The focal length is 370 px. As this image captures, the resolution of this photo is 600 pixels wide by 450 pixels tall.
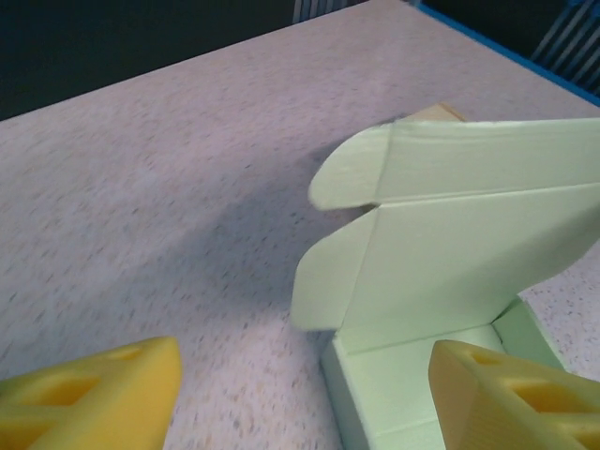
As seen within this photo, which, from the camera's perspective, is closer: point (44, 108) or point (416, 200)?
point (416, 200)

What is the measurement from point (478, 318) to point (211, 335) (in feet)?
0.66

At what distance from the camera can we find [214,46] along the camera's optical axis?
463 mm

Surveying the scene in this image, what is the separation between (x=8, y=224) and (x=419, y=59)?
53.6cm

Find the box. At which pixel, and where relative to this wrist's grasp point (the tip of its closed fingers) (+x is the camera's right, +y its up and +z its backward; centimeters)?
(450,272), offset (8.8, 0.6, -12.2)

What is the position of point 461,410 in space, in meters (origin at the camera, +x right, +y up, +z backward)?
(0.034, -0.039, -0.076)

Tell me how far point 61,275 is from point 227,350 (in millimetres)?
133

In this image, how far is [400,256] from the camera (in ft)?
0.62

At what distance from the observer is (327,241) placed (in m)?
0.17

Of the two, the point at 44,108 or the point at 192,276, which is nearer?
the point at 192,276

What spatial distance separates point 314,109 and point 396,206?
0.956 feet

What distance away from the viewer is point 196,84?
0.42m

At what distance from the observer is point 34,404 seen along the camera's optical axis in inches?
2.42

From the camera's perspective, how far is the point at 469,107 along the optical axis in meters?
0.48

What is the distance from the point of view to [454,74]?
526 millimetres

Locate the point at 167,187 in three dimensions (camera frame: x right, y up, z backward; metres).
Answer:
(-0.118, 0.032, -0.324)

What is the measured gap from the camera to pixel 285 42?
50.4 cm
